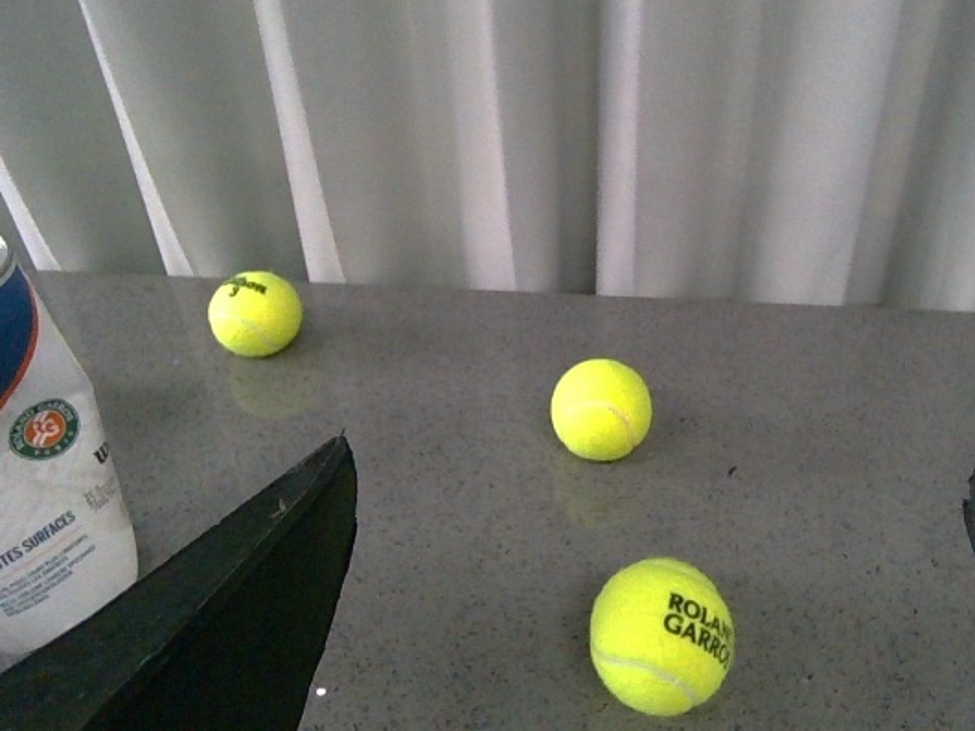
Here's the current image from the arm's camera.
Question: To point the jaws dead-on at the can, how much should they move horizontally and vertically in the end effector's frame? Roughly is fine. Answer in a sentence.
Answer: The alignment correction needed for the can in the gripper's own frame is 252 millimeters left and 196 millimeters down.

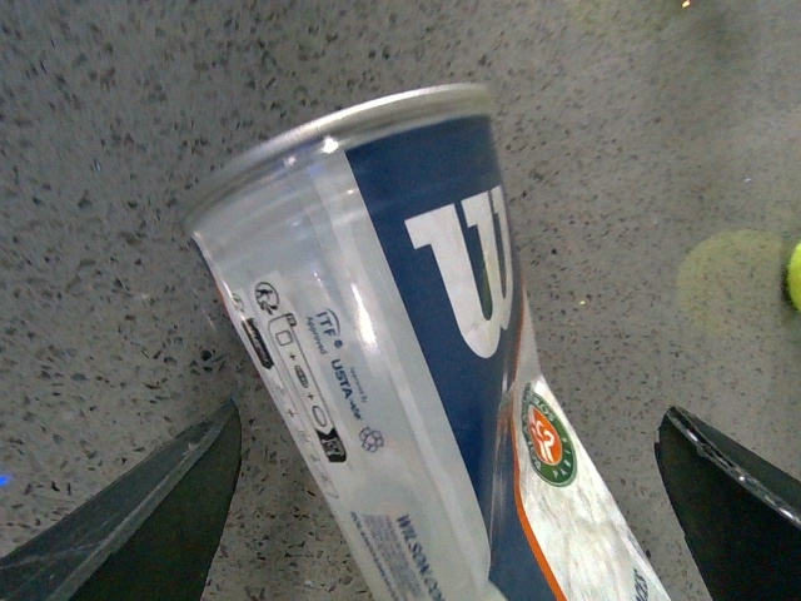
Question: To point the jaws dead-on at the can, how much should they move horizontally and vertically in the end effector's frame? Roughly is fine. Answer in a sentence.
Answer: The alignment correction needed for the can in the gripper's own frame is 15 millimeters left and 40 millimeters up.

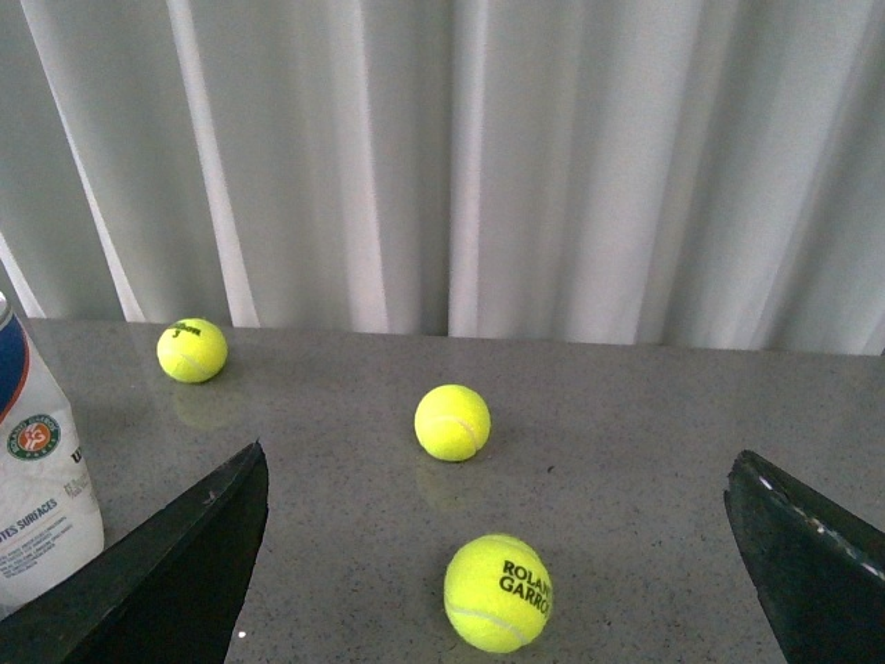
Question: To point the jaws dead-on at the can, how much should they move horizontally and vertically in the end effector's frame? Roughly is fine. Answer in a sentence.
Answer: The alignment correction needed for the can in the gripper's own frame is 251 millimeters left and 194 millimeters down.

